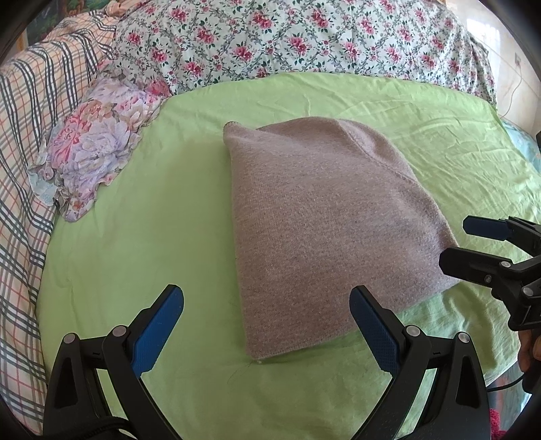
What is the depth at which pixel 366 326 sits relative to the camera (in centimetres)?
8.9

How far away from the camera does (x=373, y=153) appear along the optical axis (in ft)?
0.775

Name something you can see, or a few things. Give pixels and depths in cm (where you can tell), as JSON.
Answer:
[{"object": "flowered quilt", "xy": [304, 37]}, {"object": "floral pillow", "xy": [98, 149], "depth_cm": 34.0}, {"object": "checked blanket", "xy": [24, 169]}, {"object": "green sheet", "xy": [142, 237], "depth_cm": 25.0}, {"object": "knit garment", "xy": [325, 217], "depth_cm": 17.4}]

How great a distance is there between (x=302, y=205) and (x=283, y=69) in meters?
0.472

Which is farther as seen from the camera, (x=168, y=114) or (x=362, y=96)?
(x=168, y=114)

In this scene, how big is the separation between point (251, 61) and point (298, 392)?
0.634 meters

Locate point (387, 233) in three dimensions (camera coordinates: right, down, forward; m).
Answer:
(0.110, 0.005, 0.167)

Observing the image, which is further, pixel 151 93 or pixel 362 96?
pixel 151 93

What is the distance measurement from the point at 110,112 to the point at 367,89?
653 millimetres

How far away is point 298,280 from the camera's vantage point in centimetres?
15.6

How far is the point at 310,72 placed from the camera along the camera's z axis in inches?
16.85

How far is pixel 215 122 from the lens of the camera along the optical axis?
0.394m

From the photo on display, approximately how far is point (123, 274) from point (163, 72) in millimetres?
538

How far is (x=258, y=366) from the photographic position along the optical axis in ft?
0.488

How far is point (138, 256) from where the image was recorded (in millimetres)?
233

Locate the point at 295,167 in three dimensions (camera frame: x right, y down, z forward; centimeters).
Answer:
(2.9, -6.2, 20.7)

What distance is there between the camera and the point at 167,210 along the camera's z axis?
27.6cm

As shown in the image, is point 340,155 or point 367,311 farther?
point 340,155
